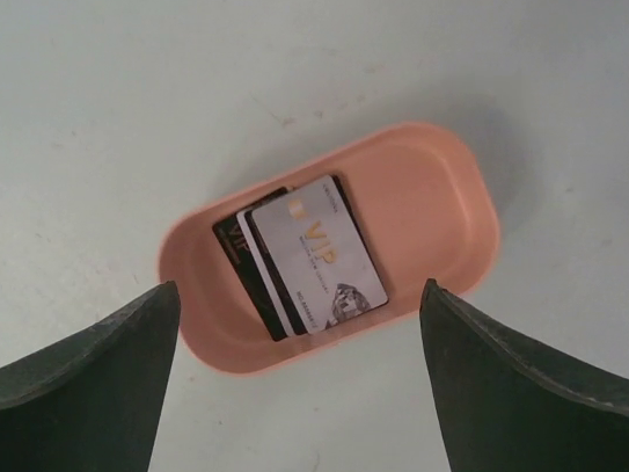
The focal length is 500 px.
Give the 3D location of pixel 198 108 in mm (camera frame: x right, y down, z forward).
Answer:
(-74, -81, 316)

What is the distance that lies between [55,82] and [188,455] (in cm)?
26.6

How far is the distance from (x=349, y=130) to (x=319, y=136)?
0.062 feet

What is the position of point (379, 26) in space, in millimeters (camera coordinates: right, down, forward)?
(39, -127, 302)

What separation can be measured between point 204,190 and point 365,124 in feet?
0.362

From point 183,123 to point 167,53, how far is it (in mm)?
45

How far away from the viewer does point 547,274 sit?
31.1cm

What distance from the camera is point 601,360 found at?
0.314 m

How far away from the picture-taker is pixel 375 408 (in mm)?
328

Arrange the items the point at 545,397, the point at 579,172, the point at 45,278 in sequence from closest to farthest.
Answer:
1. the point at 545,397
2. the point at 579,172
3. the point at 45,278

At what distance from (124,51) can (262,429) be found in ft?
0.866

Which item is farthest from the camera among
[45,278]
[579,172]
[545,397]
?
[45,278]

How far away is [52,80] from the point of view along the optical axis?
12.65 inches

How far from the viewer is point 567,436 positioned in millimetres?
68

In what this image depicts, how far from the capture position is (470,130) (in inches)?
11.99

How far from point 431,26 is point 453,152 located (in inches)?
3.21

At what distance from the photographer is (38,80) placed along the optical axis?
12.68 inches

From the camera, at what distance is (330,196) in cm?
30.5

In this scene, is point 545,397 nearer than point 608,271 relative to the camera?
Yes

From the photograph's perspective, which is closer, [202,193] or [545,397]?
[545,397]

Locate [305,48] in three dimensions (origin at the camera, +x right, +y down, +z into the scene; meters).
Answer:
(-0.006, -0.115, 0.307)

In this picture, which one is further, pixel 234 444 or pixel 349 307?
pixel 234 444

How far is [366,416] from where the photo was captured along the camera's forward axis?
330mm
